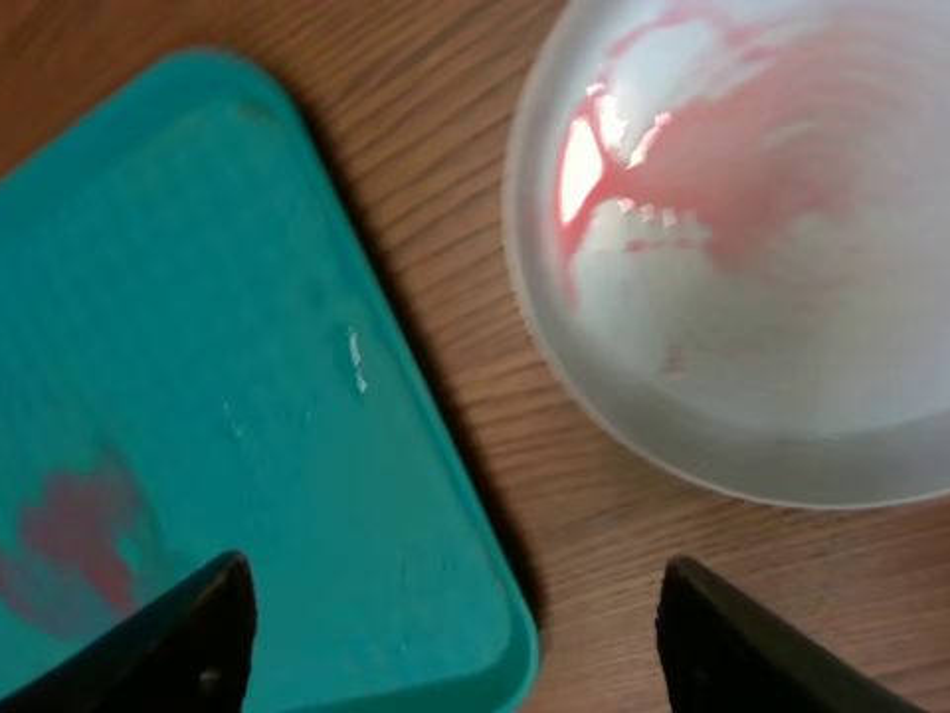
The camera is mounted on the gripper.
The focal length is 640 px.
The round white plate at pixel (816,377) is on the left or the right of the end effector?
a: left b: right
-> b
Does the TCP fall short of the round white plate at pixel (816,377) after 60 mm along its heading?
a: Yes b: No
-> a
